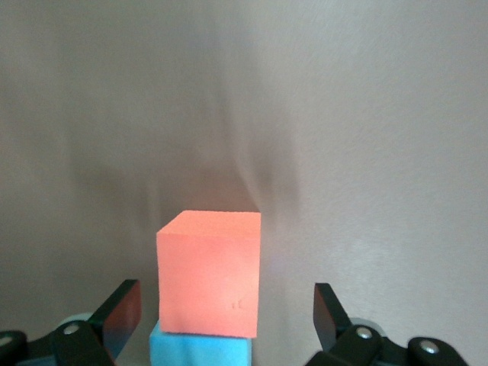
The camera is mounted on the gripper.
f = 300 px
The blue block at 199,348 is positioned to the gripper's left.
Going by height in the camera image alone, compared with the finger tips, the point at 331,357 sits lower.
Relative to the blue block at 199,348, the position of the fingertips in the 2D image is higher.
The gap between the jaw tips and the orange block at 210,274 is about 0.7 in.
